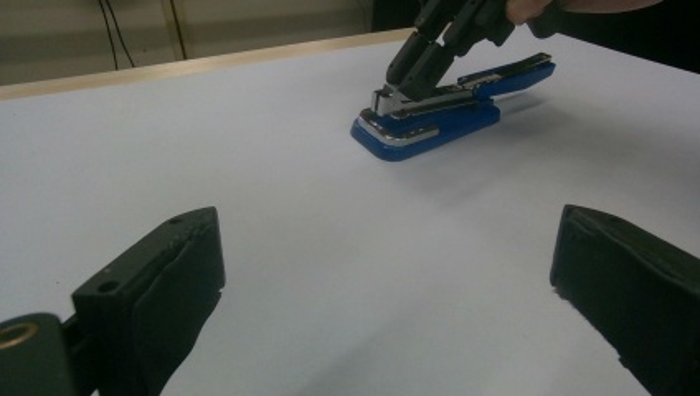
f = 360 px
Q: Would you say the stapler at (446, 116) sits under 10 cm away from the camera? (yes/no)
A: no
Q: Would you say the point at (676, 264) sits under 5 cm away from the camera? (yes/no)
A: no
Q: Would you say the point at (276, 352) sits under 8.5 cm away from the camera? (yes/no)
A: no
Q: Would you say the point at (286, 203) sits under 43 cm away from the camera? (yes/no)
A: yes
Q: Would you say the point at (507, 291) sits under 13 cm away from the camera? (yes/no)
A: no
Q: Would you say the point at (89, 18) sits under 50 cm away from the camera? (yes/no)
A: no
